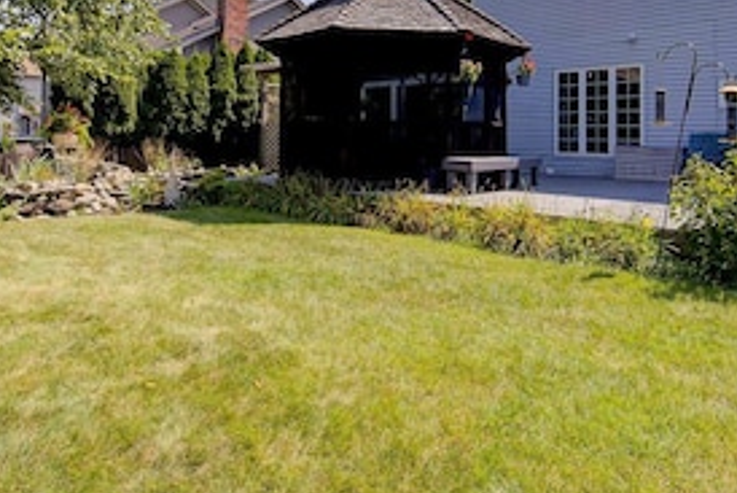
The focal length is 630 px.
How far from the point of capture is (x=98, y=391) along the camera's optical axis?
11.7 ft

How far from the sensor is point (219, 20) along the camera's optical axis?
67.0 ft

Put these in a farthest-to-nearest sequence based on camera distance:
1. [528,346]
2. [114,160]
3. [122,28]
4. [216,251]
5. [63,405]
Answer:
[114,160], [122,28], [216,251], [528,346], [63,405]

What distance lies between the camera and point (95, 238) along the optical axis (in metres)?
7.55

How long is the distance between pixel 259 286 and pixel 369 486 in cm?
291

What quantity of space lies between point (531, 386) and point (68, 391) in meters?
2.38

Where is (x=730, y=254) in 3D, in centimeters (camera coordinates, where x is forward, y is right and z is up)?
(517, 303, -2)

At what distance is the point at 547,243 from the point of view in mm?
6389

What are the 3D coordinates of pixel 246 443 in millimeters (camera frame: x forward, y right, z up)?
(3057, -513, -801)

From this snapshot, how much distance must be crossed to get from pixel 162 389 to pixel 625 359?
258cm

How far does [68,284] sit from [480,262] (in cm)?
355

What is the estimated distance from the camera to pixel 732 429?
9.92 feet

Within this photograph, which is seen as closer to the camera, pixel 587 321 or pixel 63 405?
pixel 63 405

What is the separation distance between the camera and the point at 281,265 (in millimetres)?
6112

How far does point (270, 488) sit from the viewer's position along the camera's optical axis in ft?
8.91

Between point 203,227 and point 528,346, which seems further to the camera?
point 203,227

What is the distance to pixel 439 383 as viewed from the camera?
140 inches

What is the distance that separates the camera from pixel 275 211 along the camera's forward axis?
9.51 metres

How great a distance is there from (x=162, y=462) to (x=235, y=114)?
1402 cm

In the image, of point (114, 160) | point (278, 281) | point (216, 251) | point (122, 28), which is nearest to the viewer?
point (278, 281)

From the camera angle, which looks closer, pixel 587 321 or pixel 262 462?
pixel 262 462

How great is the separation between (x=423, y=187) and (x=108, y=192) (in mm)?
4859

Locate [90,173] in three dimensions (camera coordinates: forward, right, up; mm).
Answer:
(11314, -4747, 1406)
